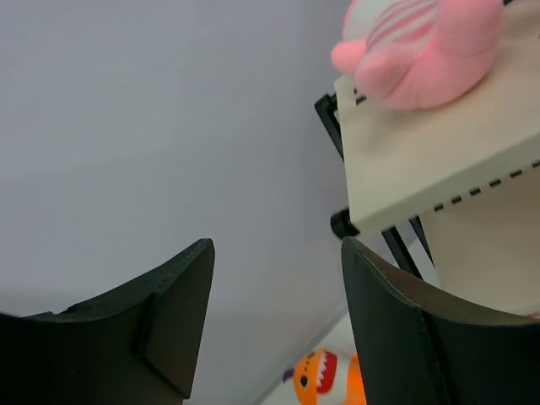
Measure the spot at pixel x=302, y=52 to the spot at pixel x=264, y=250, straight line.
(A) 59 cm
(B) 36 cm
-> B
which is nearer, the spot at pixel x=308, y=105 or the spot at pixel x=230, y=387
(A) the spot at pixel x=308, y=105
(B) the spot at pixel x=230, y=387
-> A
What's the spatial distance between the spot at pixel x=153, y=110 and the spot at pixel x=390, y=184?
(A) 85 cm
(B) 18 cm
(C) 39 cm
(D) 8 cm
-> C
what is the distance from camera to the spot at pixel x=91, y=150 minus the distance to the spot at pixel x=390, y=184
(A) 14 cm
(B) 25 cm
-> B
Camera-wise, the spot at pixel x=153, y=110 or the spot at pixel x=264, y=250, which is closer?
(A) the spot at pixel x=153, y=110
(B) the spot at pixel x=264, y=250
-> A
